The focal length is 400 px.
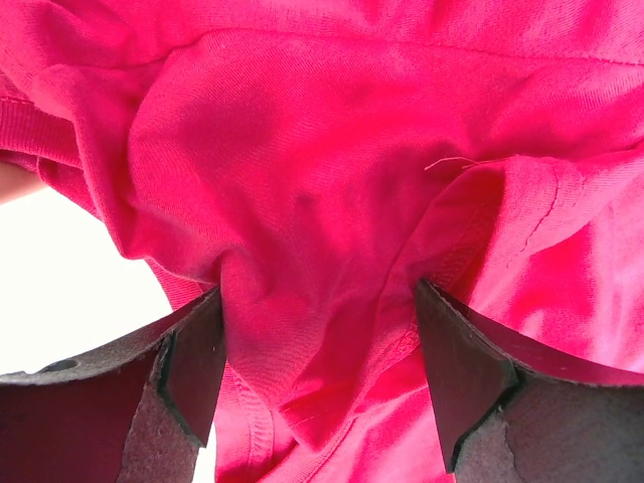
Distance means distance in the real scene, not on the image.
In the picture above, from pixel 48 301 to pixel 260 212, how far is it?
0.109 meters

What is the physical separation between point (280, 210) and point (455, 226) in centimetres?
5.7

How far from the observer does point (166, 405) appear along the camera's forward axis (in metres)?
0.087

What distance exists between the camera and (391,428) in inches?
6.85

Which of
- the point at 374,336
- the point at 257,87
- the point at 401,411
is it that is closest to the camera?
the point at 257,87

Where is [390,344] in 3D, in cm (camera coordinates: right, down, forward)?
(2.3, 3.6, 14.1)

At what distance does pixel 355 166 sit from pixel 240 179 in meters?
0.037

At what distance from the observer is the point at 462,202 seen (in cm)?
12.7

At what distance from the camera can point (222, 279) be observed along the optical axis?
0.424 feet

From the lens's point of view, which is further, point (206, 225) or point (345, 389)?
point (345, 389)

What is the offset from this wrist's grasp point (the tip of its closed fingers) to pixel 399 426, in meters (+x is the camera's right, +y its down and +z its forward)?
(0.034, 0.062, 0.024)

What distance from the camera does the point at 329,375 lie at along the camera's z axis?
14.4 cm

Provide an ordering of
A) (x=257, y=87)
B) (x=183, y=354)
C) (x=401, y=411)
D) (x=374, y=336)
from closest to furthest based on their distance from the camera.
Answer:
1. (x=183, y=354)
2. (x=257, y=87)
3. (x=374, y=336)
4. (x=401, y=411)

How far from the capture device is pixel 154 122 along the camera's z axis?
0.115m

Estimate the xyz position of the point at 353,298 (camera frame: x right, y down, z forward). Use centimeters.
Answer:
(0.9, 1.9, 13.9)

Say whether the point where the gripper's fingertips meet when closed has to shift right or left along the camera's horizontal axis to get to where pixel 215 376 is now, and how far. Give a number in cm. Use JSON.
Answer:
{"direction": "left", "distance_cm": 3.4}

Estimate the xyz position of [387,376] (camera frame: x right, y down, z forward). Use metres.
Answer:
(0.023, 0.052, 0.152)

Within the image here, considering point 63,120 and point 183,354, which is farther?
point 63,120

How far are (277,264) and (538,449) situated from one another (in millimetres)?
89

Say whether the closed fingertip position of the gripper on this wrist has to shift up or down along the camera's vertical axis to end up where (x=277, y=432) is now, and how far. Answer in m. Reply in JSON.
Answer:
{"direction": "down", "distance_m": 0.060}

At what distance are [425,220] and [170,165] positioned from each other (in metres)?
0.082

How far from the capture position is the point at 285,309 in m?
0.133

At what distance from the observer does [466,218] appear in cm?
12.8

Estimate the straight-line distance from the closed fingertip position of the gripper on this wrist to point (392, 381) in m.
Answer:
0.044

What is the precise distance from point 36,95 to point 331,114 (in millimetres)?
85

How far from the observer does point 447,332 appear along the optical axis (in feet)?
0.362

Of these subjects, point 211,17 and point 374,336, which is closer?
point 211,17
